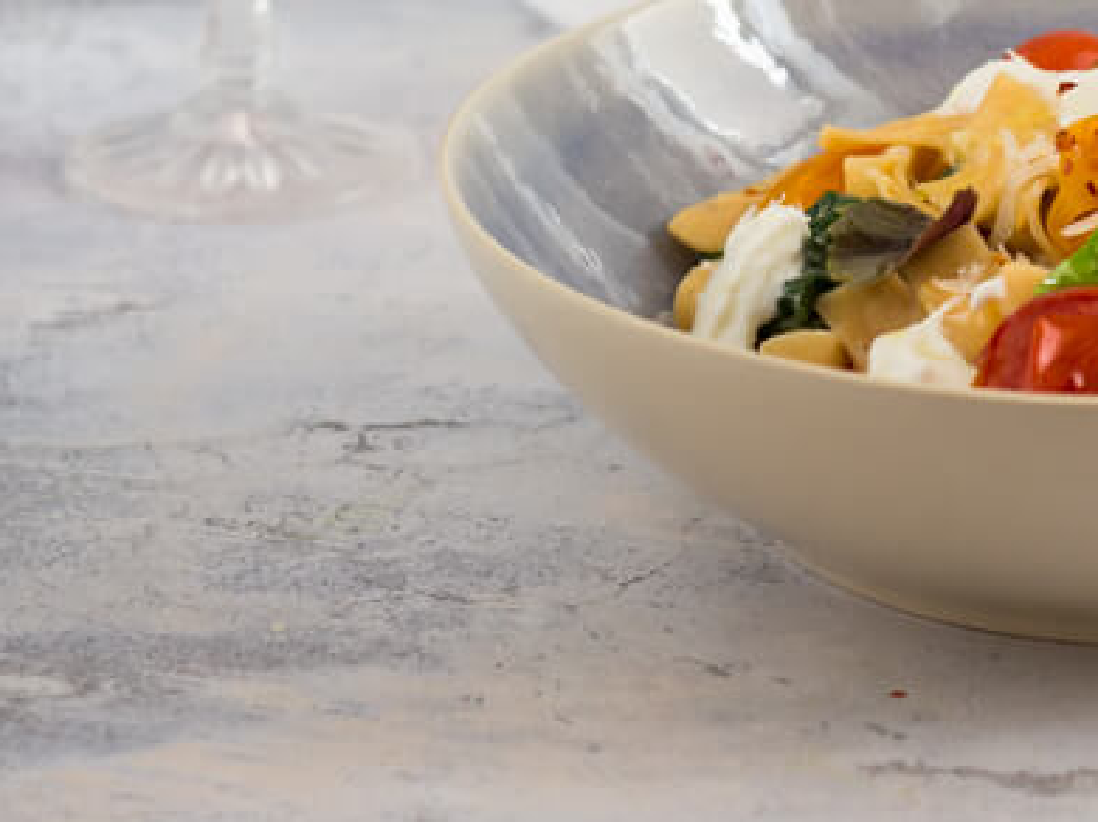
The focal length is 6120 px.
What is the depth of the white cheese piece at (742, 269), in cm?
95.7
